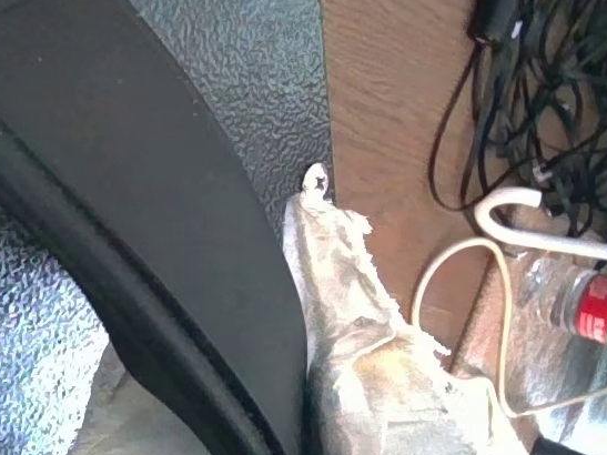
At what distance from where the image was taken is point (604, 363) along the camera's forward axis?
101.2 centimetres

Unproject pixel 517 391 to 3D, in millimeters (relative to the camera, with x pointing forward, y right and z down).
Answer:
(906, 253, 198)

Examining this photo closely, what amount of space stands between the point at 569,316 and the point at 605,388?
255mm

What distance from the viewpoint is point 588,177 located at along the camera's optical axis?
91.9cm

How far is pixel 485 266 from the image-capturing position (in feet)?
2.65

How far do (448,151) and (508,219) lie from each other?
0.458ft

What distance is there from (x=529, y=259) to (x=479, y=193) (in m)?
0.12

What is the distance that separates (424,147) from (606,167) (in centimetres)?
35.8

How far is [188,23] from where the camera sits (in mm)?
409

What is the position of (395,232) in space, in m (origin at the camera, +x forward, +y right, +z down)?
(0.686, 0.082, 0.005)

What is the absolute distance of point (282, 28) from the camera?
0.47 metres

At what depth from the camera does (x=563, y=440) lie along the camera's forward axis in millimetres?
1006

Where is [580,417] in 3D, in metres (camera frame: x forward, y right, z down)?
(1.016, 0.366, 0.256)

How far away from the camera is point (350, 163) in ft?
2.01

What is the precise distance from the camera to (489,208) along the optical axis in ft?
2.49

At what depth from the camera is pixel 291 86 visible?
49.1 centimetres
